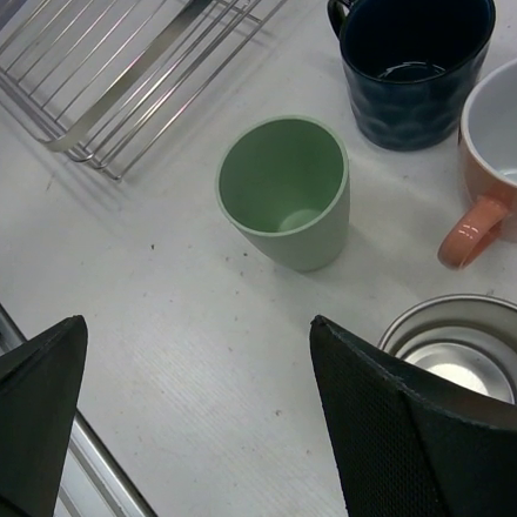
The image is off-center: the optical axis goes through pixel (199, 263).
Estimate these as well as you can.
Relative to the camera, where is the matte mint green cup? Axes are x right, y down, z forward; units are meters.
(0.058, -0.059, 0.326)
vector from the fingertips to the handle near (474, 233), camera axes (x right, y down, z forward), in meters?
(0.144, -0.034, 0.089)
